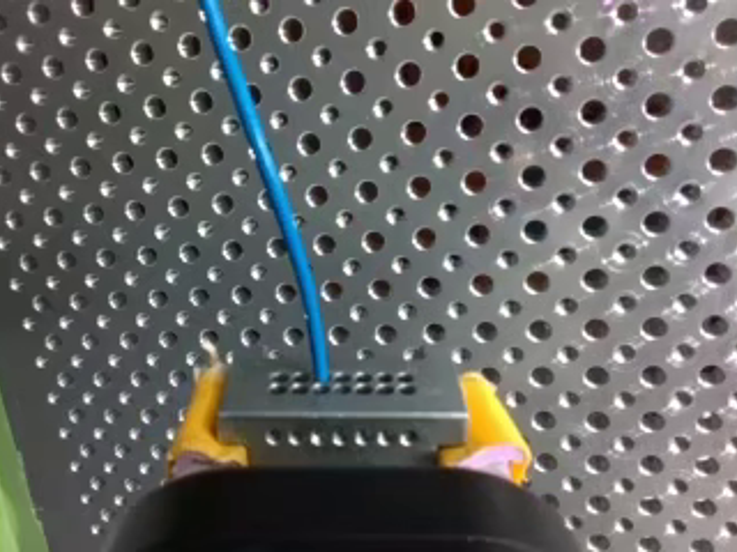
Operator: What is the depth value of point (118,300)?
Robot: About 12.2 inches.
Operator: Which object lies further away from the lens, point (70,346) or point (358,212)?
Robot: Point (70,346).
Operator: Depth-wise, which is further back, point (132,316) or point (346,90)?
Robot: Point (132,316).
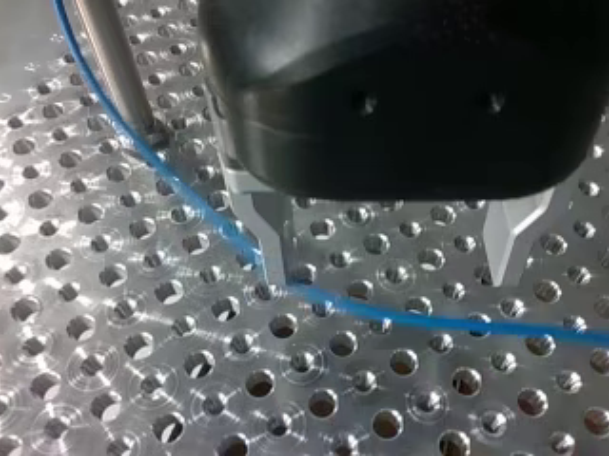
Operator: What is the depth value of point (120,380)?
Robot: About 7.1 inches.
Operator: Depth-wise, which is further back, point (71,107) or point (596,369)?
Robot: Point (71,107).
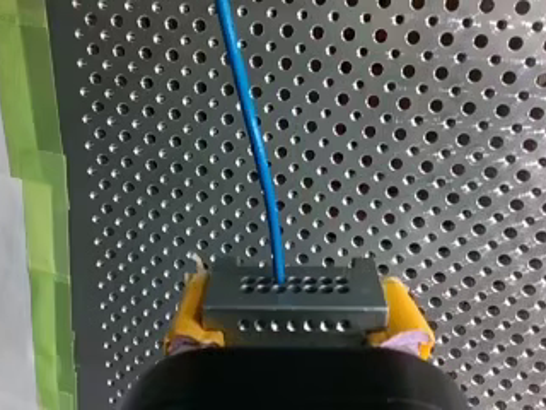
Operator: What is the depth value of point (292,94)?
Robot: About 13.8 inches.
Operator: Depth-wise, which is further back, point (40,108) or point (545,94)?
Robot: Point (40,108).
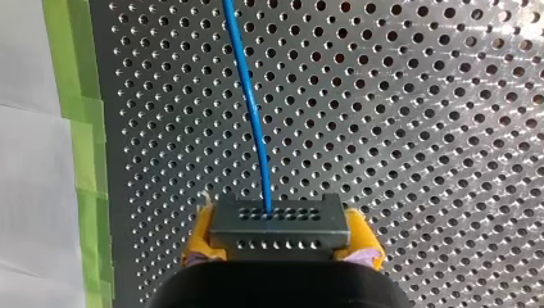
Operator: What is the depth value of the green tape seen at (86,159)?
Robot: About 16.8 inches.
